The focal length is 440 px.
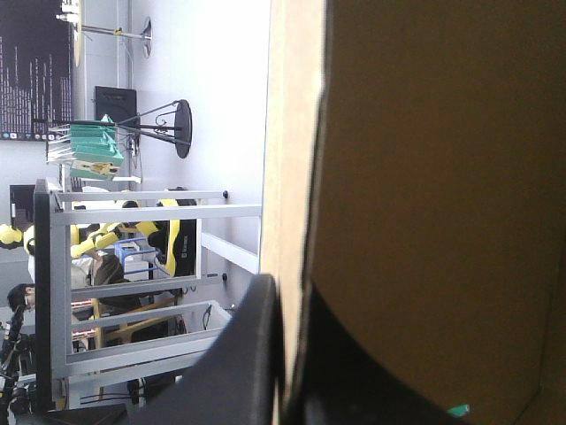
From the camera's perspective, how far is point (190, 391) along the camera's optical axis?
0.067m

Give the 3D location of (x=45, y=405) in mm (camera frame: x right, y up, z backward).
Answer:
(-880, -809, -1663)

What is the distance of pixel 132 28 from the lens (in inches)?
217.92

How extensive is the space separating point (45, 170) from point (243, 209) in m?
3.444

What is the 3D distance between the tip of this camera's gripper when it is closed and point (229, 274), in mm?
2885

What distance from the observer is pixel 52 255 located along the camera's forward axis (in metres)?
1.696

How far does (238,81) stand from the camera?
295.6 centimetres

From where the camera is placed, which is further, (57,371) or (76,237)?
(76,237)

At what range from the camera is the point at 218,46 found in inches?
127.53

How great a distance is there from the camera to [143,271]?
4090mm

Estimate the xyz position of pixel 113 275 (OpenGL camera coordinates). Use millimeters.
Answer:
(-1396, -721, -3711)

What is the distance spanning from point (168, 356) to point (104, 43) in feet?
14.819

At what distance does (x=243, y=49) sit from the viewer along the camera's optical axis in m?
2.884

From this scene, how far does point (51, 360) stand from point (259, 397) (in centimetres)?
194.2

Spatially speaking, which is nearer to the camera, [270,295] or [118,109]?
[270,295]

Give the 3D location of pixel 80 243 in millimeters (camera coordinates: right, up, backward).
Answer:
(-1642, -435, -3635)

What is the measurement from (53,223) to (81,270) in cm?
201.0

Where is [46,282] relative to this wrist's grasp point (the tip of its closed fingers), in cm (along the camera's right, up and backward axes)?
(-86.8, -31.0, -152.5)

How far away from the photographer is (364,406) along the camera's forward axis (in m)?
0.061

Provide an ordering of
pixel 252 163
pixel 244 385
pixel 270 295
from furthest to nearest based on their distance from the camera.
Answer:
pixel 252 163, pixel 270 295, pixel 244 385

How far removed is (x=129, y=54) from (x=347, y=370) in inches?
239.57

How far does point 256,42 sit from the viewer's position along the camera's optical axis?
2722 millimetres

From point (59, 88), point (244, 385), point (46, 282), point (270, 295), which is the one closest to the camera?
point (244, 385)

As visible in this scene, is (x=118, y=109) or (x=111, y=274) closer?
(x=111, y=274)

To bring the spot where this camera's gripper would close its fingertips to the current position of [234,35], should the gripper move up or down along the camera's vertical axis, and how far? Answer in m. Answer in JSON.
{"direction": "up", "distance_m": 1.084}

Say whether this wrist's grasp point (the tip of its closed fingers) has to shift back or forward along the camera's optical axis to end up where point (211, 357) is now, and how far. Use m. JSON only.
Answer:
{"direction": "back", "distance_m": 0.042}
